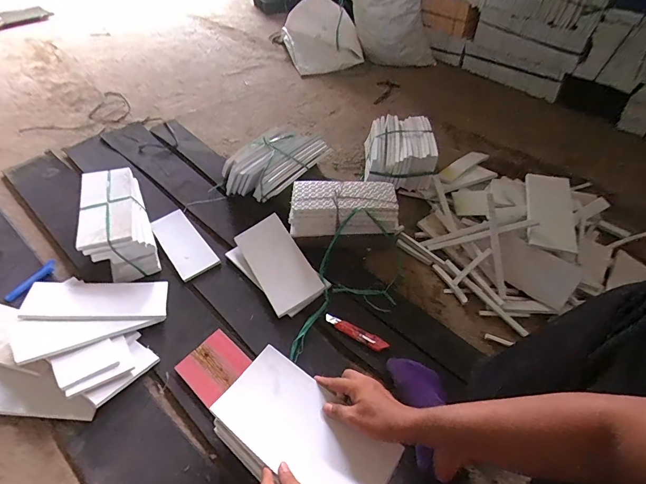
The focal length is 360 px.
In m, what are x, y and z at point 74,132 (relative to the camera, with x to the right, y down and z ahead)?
(-0.936, -0.415, 1.359)

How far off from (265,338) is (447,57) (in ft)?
5.367

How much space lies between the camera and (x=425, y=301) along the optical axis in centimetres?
92.1

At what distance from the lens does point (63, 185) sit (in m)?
1.154

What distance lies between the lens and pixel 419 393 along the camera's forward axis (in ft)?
2.471

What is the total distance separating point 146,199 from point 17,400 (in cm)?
59.2

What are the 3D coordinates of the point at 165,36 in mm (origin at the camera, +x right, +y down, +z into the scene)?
(-820, -1074, 1883)

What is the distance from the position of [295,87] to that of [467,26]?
100.2 centimetres

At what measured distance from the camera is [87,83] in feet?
5.139

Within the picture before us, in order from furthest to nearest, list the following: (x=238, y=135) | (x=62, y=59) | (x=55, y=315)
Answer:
(x=62, y=59)
(x=238, y=135)
(x=55, y=315)

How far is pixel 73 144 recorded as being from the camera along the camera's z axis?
1307mm

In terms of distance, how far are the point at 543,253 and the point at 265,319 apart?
709 millimetres

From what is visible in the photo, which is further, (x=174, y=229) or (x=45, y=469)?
(x=174, y=229)

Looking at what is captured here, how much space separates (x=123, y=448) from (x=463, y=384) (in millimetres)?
683

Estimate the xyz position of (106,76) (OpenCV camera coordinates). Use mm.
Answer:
(-964, -736, 1605)

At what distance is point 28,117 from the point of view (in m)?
1.404

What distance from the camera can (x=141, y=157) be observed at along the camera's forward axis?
1.246 m

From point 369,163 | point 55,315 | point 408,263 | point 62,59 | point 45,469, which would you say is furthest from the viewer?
point 62,59

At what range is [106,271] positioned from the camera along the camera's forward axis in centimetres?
92.9

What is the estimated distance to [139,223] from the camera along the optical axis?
0.906 meters

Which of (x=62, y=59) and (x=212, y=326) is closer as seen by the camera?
(x=212, y=326)

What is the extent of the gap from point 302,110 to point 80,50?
1.139 metres
